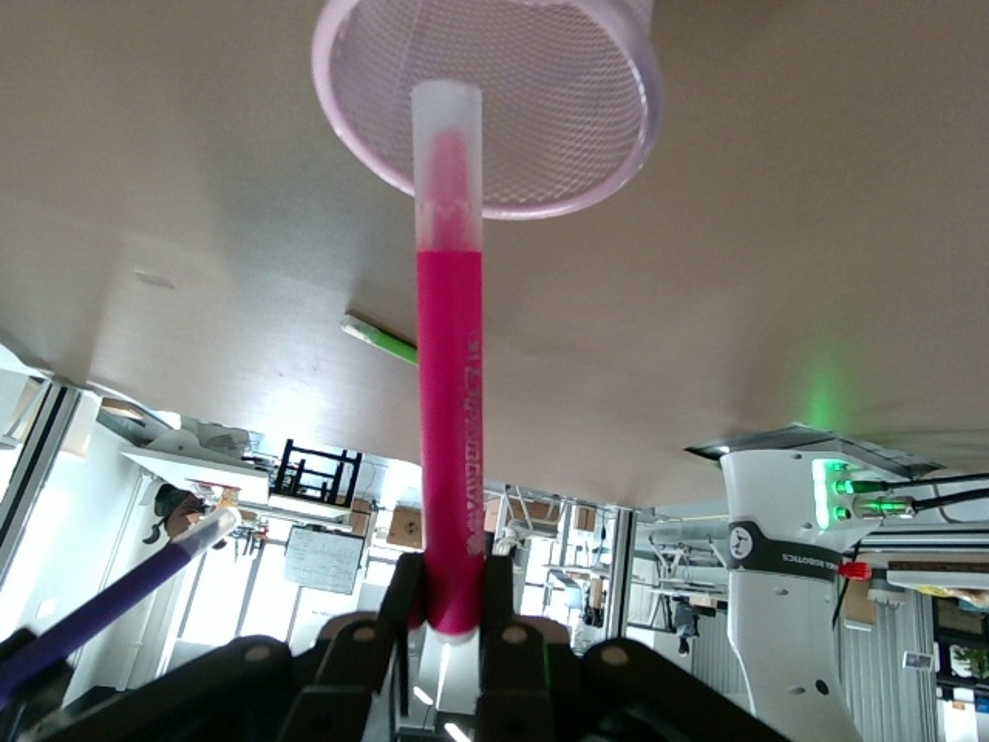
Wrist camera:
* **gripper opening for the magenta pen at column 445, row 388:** 0.015 m
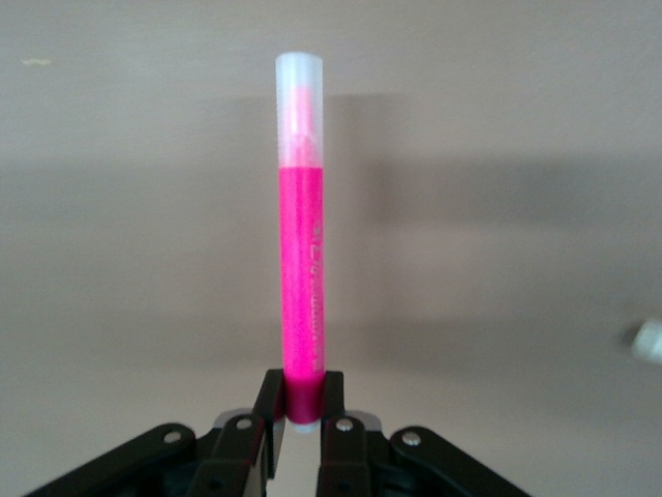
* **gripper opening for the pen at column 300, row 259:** 0.015 m
